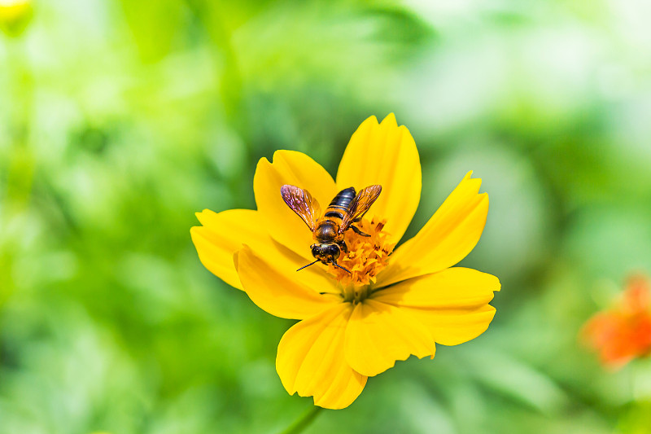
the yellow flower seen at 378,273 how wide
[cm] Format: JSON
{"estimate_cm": 4.7}

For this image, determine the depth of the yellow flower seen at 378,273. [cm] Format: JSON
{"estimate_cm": 12.8}

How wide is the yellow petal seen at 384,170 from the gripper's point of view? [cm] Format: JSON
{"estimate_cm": 1.4}

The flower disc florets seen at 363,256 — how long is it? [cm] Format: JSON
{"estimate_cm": 1.4}

